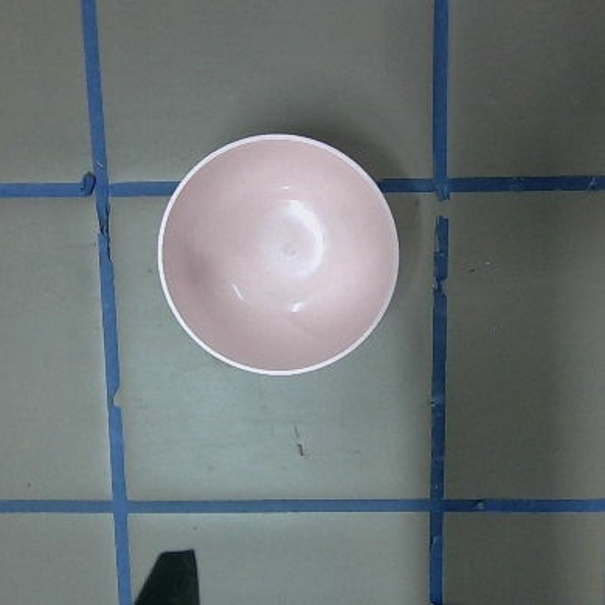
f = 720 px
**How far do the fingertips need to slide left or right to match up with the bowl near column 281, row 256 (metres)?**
Left: 0.055 metres

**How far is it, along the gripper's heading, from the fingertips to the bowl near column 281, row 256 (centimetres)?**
35.2 centimetres

